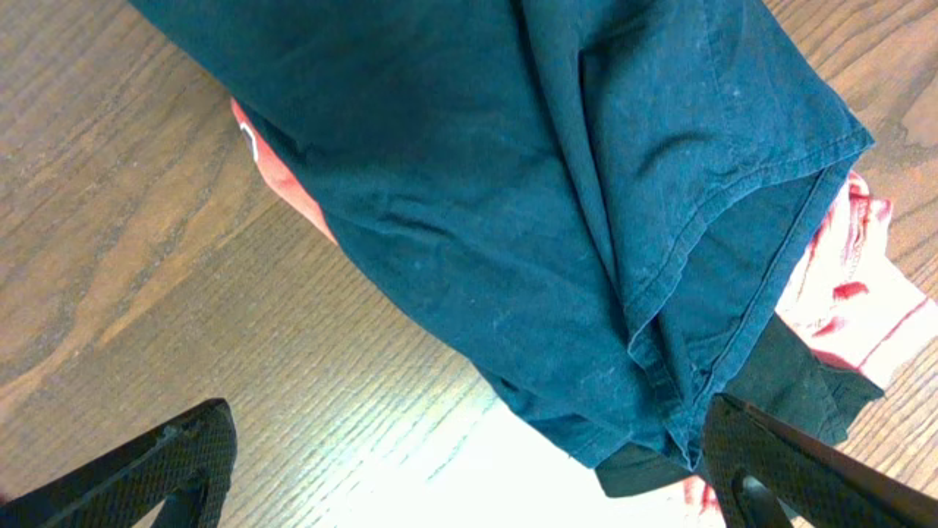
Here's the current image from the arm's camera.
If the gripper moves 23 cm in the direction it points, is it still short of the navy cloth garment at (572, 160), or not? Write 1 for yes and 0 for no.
0
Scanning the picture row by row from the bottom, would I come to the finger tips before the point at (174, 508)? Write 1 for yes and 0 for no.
0
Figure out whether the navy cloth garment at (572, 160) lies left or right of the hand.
right
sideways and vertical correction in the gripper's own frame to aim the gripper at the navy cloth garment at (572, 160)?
right: 4.8 cm; up: 2.4 cm
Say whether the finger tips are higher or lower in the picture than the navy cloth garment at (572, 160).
lower
